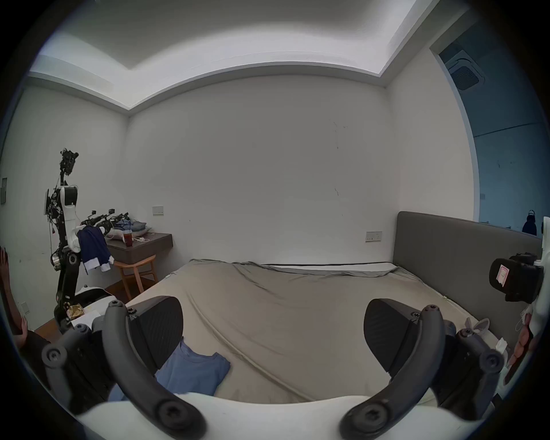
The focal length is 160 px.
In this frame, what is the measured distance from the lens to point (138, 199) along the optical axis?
4.910ft

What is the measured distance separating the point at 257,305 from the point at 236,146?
128.5 cm

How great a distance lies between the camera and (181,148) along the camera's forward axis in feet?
4.549

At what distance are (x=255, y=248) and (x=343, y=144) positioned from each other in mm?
1220

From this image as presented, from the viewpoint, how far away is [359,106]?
117.6 centimetres

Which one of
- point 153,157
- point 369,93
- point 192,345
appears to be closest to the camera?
point 192,345

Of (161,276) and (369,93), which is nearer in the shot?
(369,93)

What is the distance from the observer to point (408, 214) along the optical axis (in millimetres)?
1110

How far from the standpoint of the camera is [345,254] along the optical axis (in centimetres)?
138.7

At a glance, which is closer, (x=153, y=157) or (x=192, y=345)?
(x=192, y=345)

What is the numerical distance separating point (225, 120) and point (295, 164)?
81.0 cm

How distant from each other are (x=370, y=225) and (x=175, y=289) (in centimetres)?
165.6

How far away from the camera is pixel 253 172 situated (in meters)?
1.369

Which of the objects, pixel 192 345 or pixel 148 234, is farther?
pixel 148 234

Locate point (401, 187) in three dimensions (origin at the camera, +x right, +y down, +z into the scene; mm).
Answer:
(1195, -314, 1219)

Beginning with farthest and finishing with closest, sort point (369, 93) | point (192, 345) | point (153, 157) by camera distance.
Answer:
1. point (153, 157)
2. point (369, 93)
3. point (192, 345)

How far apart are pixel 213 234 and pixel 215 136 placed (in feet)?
3.083

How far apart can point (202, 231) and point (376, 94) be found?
7.428ft

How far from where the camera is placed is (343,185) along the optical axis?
1.309 m

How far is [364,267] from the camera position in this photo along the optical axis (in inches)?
50.09

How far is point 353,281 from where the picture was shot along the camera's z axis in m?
1.056

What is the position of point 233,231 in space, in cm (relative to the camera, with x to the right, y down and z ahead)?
(-38.2, 9.4, 144.6)

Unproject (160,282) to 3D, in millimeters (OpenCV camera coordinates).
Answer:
(-853, 459, 960)
